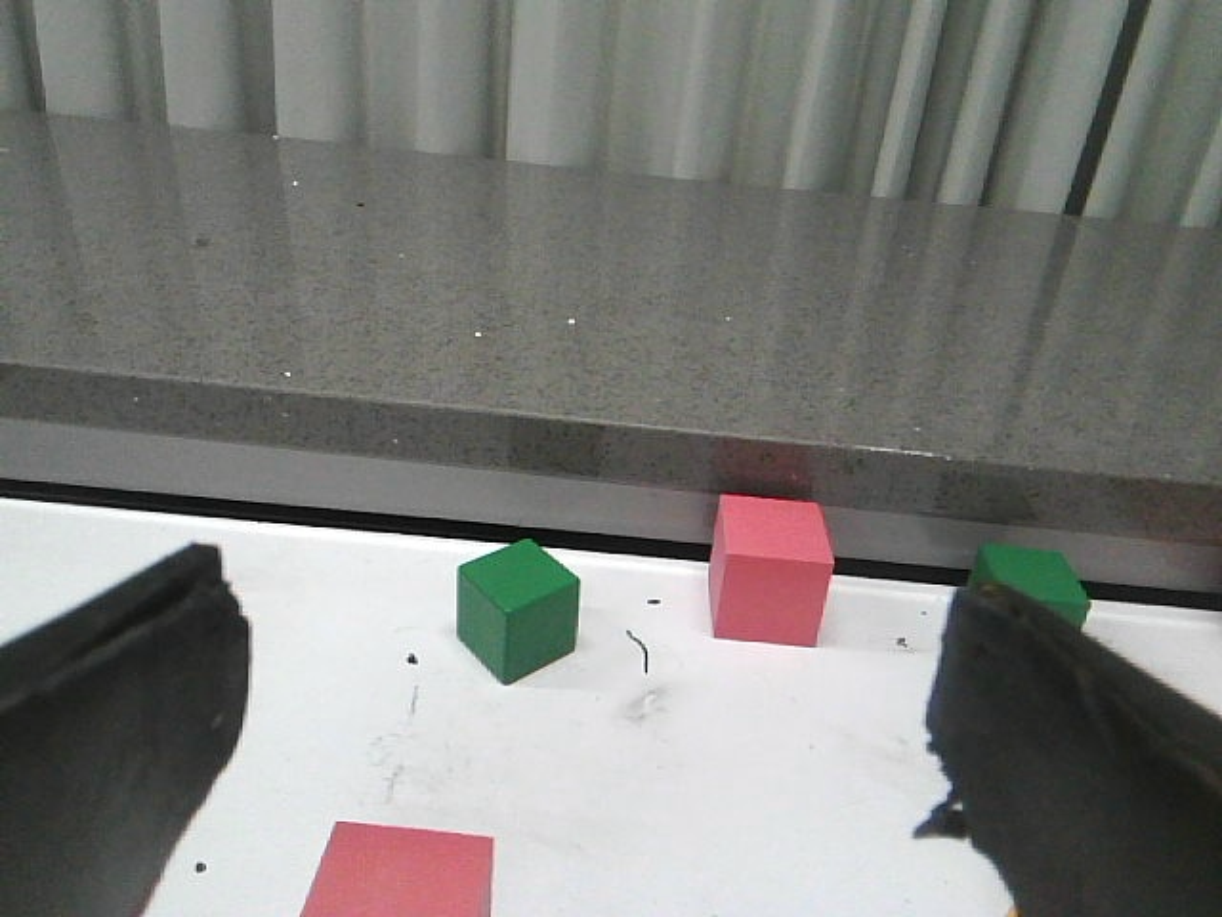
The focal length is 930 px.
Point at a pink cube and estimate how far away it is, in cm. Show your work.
Pixel: (770, 568)
Endpoints: (764, 640), (778, 499)
Span in pixels = √((778 − 764)² + (640 − 499)²) = 142 px
Physical span ≈ 8.1 cm
Distance = focal length × physical span / span in pixels = 930 × 8.1 / 142 = 53.0 cm
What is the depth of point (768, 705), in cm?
49.3
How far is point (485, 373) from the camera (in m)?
0.60
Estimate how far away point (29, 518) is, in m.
0.58
